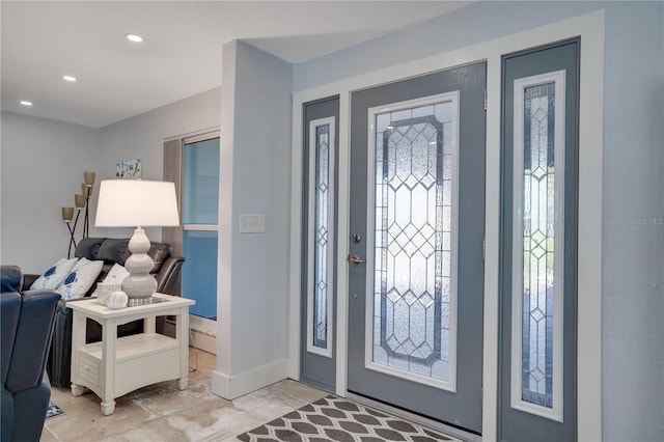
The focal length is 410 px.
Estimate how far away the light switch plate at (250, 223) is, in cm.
276.6
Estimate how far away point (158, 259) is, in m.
3.371
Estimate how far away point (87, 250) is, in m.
3.957
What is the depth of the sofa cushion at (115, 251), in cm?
361.5
